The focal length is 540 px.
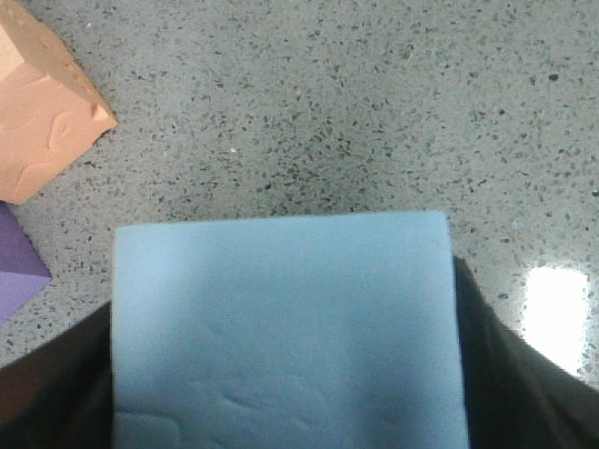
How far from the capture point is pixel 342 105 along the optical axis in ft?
0.74

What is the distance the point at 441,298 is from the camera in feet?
0.29

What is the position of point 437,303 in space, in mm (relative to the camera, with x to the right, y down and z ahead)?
(22, 13, 87)

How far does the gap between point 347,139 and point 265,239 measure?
0.14 meters

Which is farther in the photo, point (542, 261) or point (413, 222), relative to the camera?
point (542, 261)

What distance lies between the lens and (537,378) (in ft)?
0.27

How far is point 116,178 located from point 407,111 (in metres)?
0.13

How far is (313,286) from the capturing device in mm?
87

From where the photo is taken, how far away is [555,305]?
195 millimetres

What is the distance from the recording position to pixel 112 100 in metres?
0.25

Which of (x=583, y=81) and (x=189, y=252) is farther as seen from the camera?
(x=583, y=81)

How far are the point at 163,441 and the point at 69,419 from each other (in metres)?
0.01

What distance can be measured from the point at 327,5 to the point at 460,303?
17.5 centimetres

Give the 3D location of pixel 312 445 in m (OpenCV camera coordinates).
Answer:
(0.002, 0.034, 0.085)

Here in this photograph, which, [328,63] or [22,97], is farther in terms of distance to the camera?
[328,63]

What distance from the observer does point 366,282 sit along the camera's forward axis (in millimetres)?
87

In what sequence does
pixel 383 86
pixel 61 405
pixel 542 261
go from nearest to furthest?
pixel 61 405 < pixel 542 261 < pixel 383 86

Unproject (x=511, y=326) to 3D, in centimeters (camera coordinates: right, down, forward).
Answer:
(7.6, 3.6, 19.7)

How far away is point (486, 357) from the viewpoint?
9.1cm

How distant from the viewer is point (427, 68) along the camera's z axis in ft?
0.72

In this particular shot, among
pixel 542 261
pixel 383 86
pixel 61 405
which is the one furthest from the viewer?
pixel 383 86

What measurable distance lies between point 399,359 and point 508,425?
0.02 metres

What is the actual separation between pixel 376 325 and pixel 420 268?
0.038 feet
